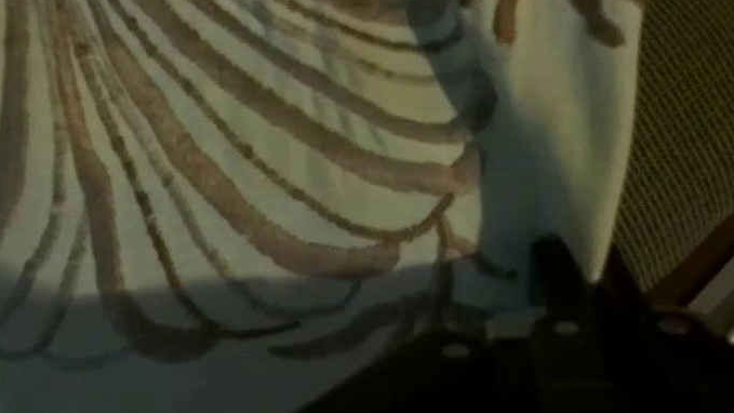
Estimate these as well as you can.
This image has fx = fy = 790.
What distance separates the surface at [678, 159] from the camera in meters? 0.458 m.
Tell me whether the surface at [672, 237] is closer to the camera than the surface at [724, 242]. Yes.
Give the depth of the surface at [697, 168] relative to the camera. In meters, please. 0.461 m.
Checking: how far is the surface at [732, 304] from my camera right now in meters? 0.712 m.
Report the depth value at the surface at [414, 354]. In meters, please. 0.119 m.
what is distance of the surface at [613, 253] to the camera
In meters, please. 0.157 m.
What distance separates the surface at [732, 304] from the surface at [678, 159] in meters? 0.320 m.
